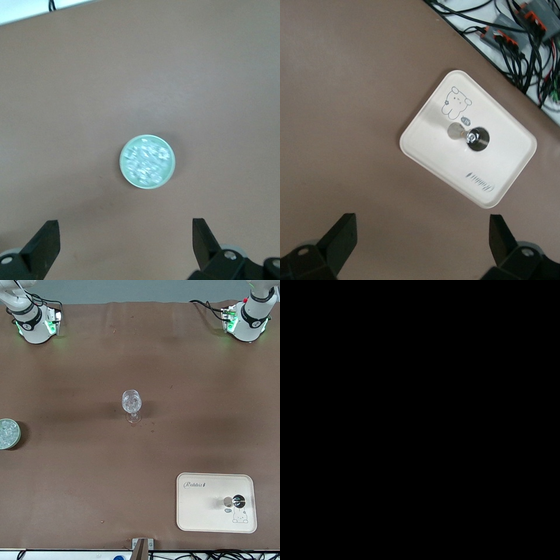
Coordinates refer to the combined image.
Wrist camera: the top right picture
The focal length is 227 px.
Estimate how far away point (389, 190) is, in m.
0.510
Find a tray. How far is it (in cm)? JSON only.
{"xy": [430, 140], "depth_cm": 50.9}
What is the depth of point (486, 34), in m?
0.492
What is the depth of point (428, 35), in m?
0.467
